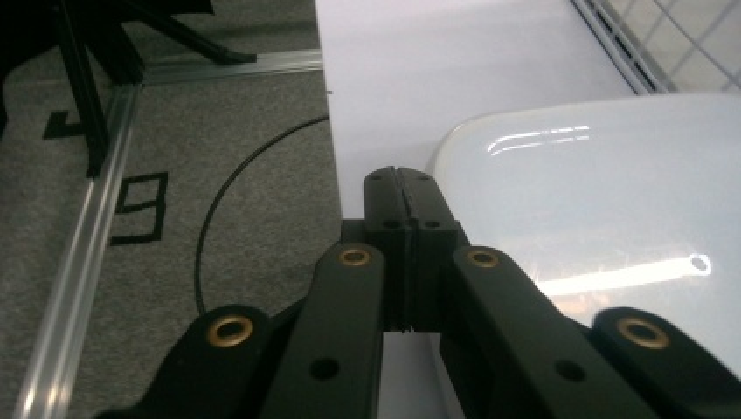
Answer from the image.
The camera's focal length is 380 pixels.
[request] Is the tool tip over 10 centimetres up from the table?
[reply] No
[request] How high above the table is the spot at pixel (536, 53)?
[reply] ~0.0 centimetres
